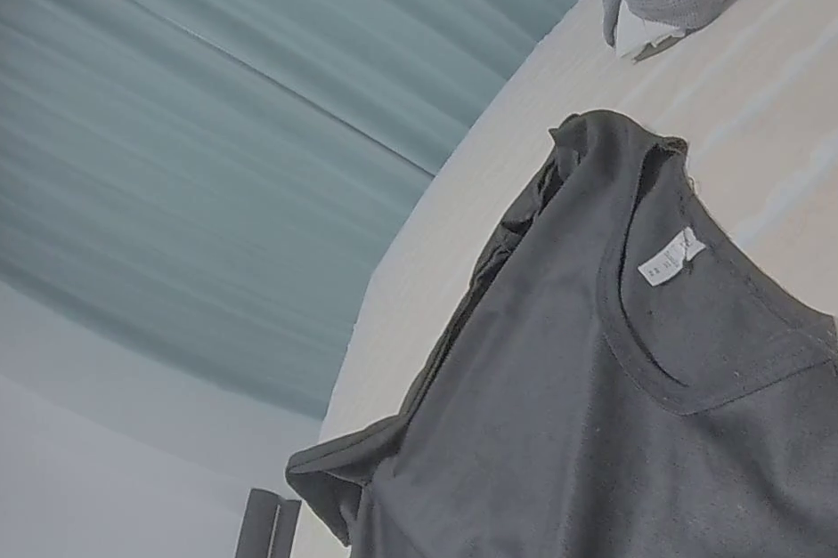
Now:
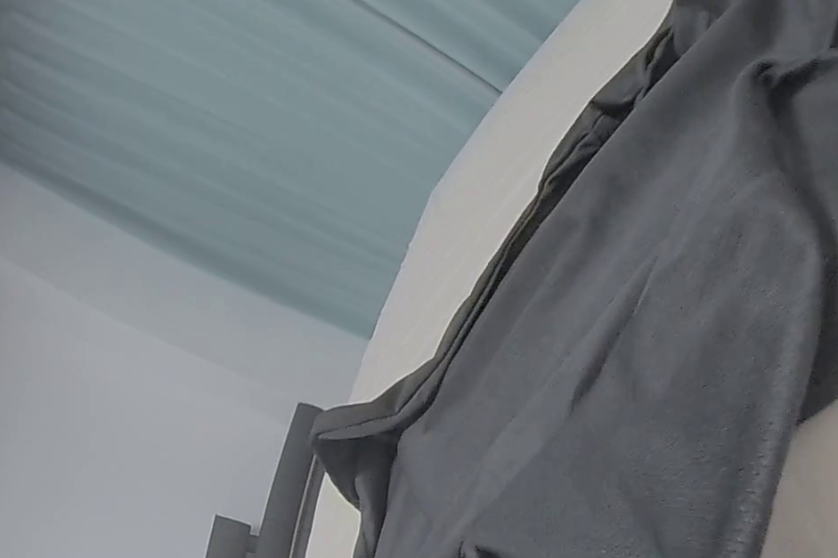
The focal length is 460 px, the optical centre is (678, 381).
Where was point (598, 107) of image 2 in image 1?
[506, 226]
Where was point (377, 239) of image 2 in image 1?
[320, 321]
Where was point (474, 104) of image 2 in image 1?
[409, 188]
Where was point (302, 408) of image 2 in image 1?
[255, 494]
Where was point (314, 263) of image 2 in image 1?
[260, 348]
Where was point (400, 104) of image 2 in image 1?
[338, 191]
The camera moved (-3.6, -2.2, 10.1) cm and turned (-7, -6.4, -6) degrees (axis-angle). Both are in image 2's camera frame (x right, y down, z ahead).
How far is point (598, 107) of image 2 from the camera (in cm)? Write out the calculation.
In image 1: (506, 226)
Lens distortion: too large to triangulate
Depth ≈ 23.1 cm
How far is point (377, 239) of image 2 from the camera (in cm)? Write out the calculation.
In image 1: (320, 321)
Lens distortion: too large to triangulate
Depth ≈ 172.4 cm
